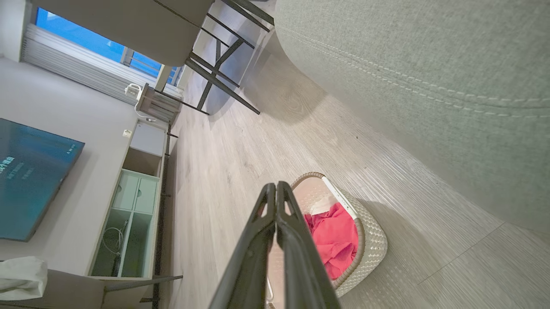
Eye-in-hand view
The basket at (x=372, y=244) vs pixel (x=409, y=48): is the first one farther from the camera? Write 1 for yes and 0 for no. 1
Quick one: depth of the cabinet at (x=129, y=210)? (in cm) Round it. About 164 cm.
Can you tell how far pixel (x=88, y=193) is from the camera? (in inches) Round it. Maybe 73 in.
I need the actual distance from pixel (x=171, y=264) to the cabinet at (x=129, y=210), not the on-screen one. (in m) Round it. About 0.54 m, straight-line.
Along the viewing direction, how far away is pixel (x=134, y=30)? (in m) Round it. Somewhere near 0.75 m.
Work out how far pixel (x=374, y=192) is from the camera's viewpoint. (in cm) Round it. It's 50 cm away.
